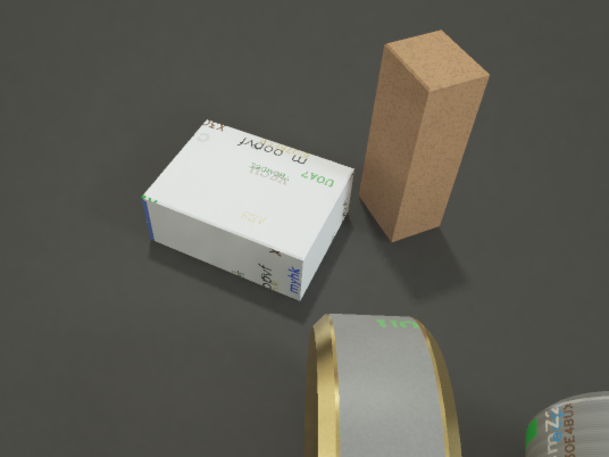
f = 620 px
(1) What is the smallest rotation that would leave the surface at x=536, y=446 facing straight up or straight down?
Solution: approximately 82°
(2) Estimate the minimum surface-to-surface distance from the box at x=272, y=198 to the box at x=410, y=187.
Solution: approximately 1cm
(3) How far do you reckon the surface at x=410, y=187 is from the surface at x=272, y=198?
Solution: approximately 6cm
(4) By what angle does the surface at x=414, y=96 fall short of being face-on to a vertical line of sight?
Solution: approximately 90°
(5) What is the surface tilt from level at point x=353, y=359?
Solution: approximately 13°
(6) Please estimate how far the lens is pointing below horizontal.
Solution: approximately 51°
